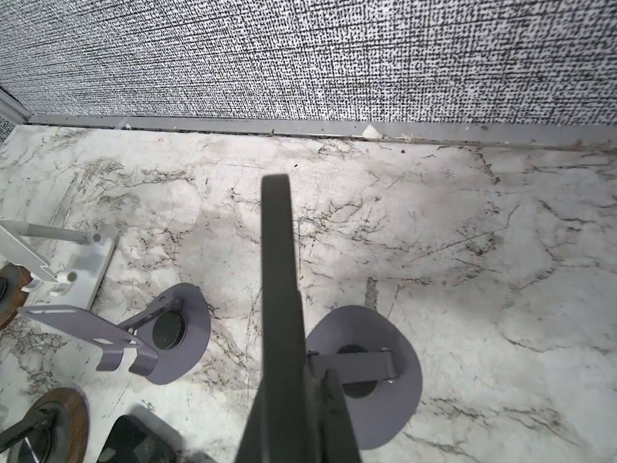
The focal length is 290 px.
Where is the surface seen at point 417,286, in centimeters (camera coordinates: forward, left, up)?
(22.3, -8.0, -3.8)

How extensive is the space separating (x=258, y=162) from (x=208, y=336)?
0.180 metres

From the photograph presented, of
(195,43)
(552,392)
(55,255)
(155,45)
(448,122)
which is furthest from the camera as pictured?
(55,255)

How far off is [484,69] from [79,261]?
0.457 m

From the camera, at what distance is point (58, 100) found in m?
0.529

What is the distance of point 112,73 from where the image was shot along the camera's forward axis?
0.412 m

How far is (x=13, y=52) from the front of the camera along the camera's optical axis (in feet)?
1.472

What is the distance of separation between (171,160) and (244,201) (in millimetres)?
142

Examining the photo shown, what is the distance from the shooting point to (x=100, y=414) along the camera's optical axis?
25.2 centimetres

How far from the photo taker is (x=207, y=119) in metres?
0.402

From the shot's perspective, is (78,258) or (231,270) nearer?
(231,270)

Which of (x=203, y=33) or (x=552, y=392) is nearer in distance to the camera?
(x=552, y=392)

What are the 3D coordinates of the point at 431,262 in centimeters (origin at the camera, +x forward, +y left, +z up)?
(22.7, -9.2, -2.2)

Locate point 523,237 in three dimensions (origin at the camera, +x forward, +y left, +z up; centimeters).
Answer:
(21.7, -15.1, -0.4)

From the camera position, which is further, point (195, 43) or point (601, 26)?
point (195, 43)

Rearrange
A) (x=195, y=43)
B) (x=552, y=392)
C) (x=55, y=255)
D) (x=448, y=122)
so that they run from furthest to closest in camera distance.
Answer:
(x=55, y=255) > (x=195, y=43) > (x=448, y=122) > (x=552, y=392)

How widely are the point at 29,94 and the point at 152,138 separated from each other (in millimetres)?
416

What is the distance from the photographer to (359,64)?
0.277 metres

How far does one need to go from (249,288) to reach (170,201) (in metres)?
0.160

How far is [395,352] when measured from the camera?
0.209 metres

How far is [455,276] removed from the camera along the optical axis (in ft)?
0.718

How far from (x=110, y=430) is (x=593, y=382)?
1.163 feet

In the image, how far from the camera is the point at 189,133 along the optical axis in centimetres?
38.2
